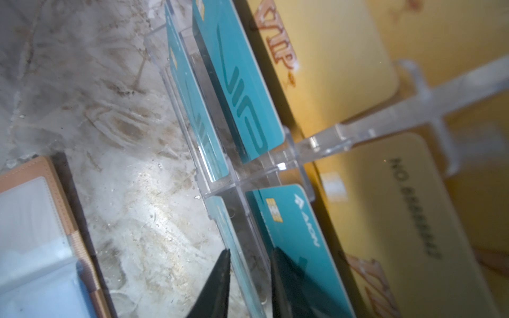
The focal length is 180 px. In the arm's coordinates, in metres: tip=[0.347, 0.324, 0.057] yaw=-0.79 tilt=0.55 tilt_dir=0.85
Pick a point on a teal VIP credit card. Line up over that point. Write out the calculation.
Teal VIP credit card: pixel (237, 81)
Where the gripper would land: (251, 234)
Gap right in the picture ≈ -0.004 m
Gap up in the picture ≈ 0.080 m
Picture right, in the arm's axes = (cos(yaw), sin(yaw)) = (cos(-0.79), sin(-0.79)) = (0.704, -0.710)
Picture up, in the arm's axes = (-sin(yaw), cos(yaw)) = (0.710, 0.704)
Move = gap right * picture right + gap up * picture up = -0.004 * (0.704, -0.710) + 0.080 * (0.710, 0.704) = (0.054, 0.059) m
Target = tip + move = (0.347, 0.324) + (0.054, 0.059) = (0.401, 0.383) m
Distance to move = sqrt(0.054^2 + 0.059^2) = 0.080 m
Lined up to begin with (within 0.02 m)? 0.080 >= 0.02, so no
